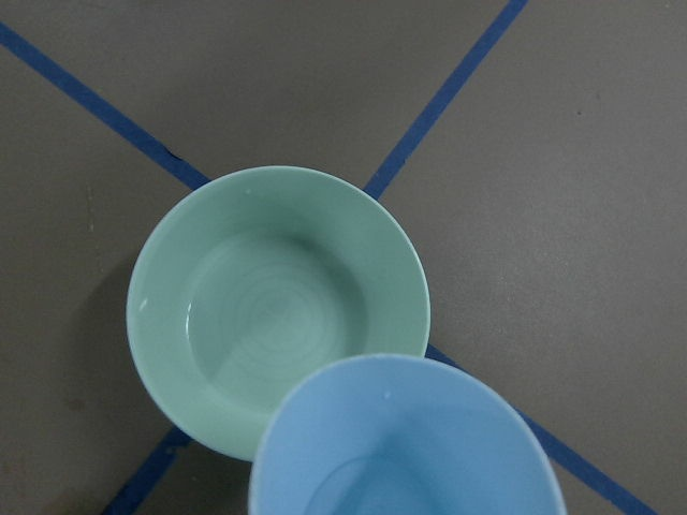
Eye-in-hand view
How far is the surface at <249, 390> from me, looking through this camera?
The surface at <249, 390> sits about 225 millimetres away.
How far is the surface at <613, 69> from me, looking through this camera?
The surface at <613, 69> sits about 327 millimetres away.
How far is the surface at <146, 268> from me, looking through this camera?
The surface at <146, 268> sits about 198 millimetres away.
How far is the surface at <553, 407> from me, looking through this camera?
The surface at <553, 407> sits about 251 millimetres away.
